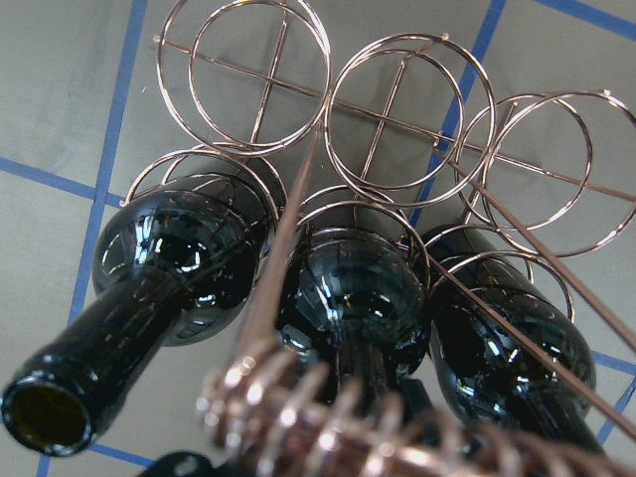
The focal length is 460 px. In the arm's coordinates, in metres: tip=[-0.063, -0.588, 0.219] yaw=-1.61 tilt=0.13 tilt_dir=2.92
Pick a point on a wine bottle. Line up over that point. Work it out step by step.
Wine bottle: at (491, 380)
Spot straight below the gripper: (341, 251)
Offset right in the image ≈ 0.064 m
Offset up in the image ≈ -0.017 m
Image right, in the arm's axes = (cos(yaw), sin(yaw)) = (cos(-1.61), sin(-1.61)) = (-0.039, -0.999)
Image up, in the arm's axes = (-sin(yaw), cos(yaw)) = (0.999, -0.039)
Move = offset right · image right + offset up · image up = 0.064 · (-0.039, -0.999) + (-0.017) · (0.999, -0.039) = (-0.019, -0.063) m
Target = tip + move = (-0.063, -0.588) + (-0.019, -0.063) = (-0.082, -0.651) m
Distance to move = √((-0.019)² + (-0.063)²) = 0.066 m
Lined up to begin with (within 0.02 m)? 0.066 ≥ 0.02, so no
